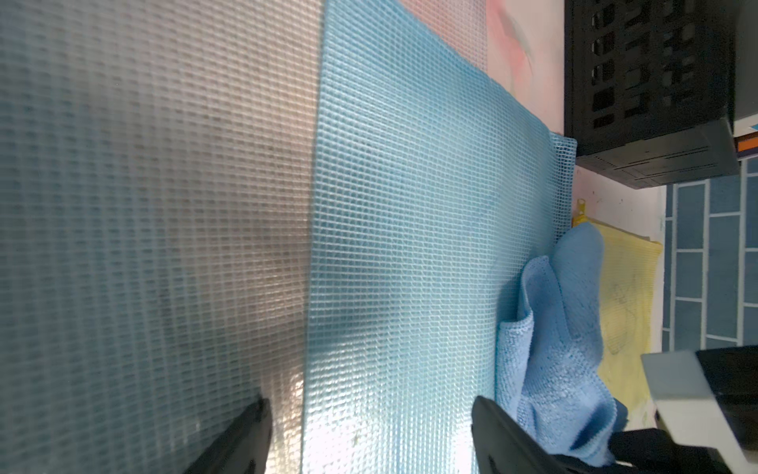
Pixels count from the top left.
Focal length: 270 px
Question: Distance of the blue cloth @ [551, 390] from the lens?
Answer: about 0.172 m

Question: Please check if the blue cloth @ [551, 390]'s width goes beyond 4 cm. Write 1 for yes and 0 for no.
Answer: 1

